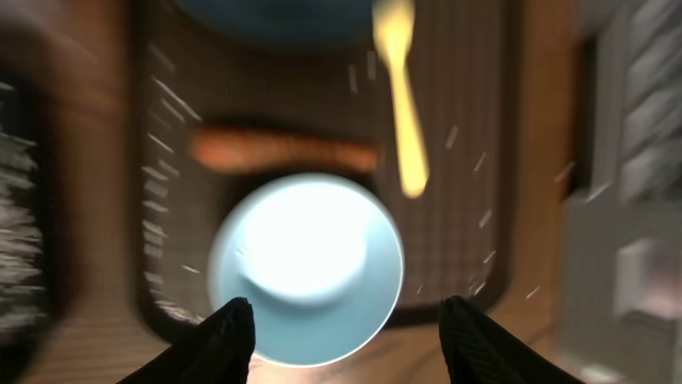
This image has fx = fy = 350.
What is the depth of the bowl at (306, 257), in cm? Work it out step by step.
Actual size ≈ 13.6 cm
Opposite edges: (244, 198), (373, 336)
Apparent size = √((373 − 244)² + (336 − 198)²) = 189 px
Depth = focal length × actual size ÷ apparent size = 350 × 13.6 ÷ 189 = 25.2 cm
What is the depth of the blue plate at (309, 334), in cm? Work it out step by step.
Actual size ≈ 13.5 cm
Opposite edges: (244, 199), (373, 335)
Apparent size = √((373 − 244)² + (335 − 199)²) = 187 px
Depth = focal length × actual size ÷ apparent size = 350 × 13.5 ÷ 187 = 25.3 cm
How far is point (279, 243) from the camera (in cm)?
25.2
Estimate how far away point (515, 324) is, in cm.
32.2
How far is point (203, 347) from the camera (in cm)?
6.6
